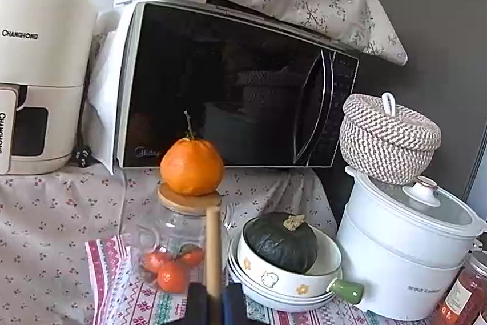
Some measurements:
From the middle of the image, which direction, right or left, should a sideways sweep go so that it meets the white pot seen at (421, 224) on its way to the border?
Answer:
right
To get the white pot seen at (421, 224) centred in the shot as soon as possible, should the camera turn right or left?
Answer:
right
